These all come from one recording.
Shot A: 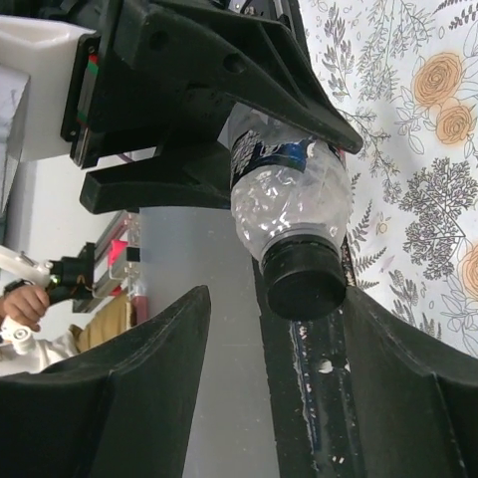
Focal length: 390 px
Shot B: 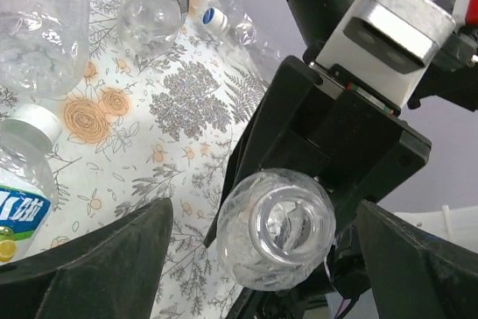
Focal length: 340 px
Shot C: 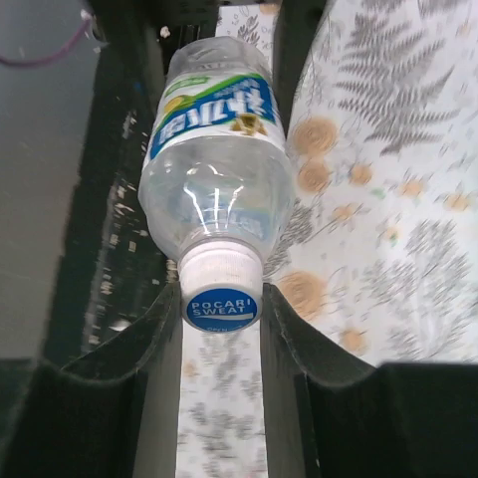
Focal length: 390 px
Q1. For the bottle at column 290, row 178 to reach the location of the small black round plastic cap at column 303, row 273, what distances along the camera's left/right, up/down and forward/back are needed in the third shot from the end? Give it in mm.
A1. 4 millimeters to the right, then 36 millimeters down, then 22 millimeters back

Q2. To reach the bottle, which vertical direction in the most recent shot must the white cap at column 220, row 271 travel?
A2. up

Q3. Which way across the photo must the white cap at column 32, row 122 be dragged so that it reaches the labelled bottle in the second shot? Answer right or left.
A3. right

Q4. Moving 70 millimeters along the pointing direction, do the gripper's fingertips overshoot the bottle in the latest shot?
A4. yes

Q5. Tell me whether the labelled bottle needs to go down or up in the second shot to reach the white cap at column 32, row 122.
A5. down

